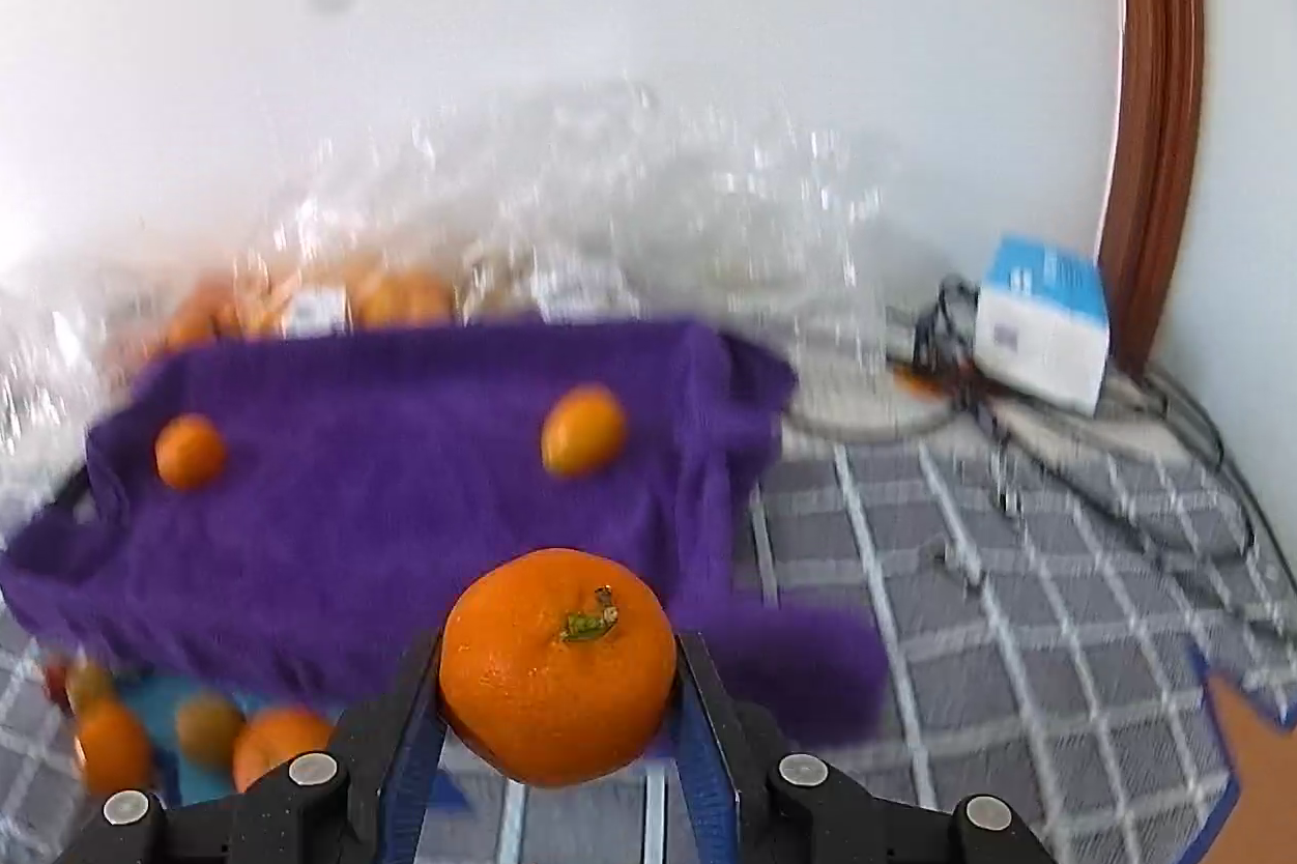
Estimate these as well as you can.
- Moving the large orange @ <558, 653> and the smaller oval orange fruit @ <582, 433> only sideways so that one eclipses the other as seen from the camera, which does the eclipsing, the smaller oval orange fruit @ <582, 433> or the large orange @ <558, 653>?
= the large orange
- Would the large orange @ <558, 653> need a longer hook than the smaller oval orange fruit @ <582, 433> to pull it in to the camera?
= no
